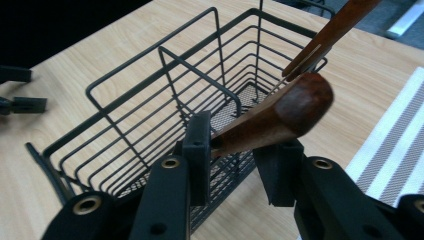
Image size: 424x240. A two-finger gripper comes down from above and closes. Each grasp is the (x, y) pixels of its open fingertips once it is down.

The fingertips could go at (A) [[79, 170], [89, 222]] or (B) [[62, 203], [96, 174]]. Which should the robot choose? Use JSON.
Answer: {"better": "B", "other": "finger_hits_object"}

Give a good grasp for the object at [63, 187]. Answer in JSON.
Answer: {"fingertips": [[57, 201], [96, 168]]}

